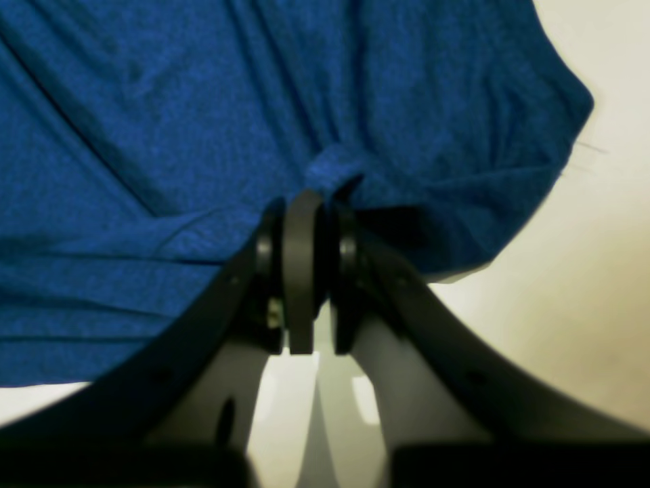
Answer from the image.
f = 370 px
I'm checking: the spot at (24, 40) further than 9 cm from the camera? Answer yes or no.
yes
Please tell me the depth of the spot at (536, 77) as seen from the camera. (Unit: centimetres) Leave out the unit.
14.1
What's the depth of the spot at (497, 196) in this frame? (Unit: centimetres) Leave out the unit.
13.6
